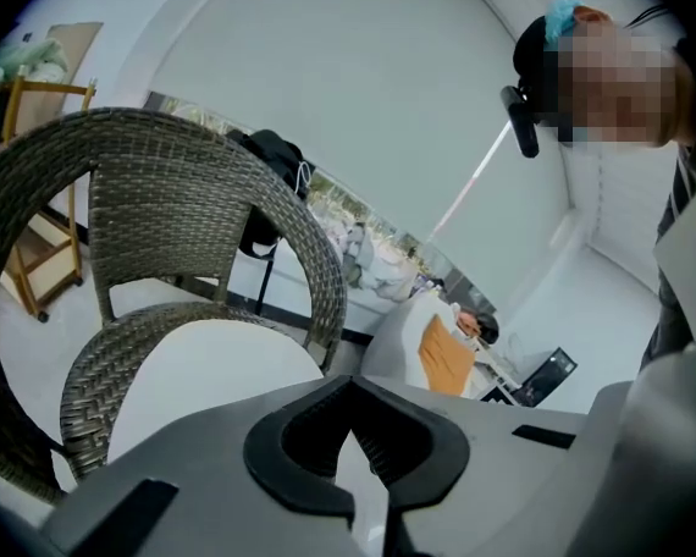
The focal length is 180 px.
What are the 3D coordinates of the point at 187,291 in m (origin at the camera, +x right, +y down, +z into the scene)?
(-0.765, 0.055, 0.716)

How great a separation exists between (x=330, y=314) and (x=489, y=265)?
172.3 cm

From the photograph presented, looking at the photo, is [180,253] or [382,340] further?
[382,340]

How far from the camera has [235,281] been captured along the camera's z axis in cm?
74.4

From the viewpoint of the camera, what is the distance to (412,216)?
1039 mm

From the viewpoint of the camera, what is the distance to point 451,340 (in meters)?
0.946

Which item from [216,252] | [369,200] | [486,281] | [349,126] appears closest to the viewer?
[216,252]

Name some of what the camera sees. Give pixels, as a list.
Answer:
- cushion (214, 365)

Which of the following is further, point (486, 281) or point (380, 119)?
point (486, 281)

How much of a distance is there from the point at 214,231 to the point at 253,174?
13.2cm

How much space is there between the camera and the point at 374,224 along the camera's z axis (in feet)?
3.764

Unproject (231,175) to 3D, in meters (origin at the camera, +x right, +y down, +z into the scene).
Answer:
(-0.211, -0.190, 0.280)

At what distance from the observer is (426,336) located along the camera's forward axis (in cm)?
89.0

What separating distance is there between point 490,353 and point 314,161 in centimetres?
213.5

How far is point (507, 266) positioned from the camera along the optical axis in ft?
5.125

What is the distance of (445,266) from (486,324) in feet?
3.238

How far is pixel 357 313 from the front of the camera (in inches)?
40.31

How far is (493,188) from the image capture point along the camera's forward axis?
1076 millimetres
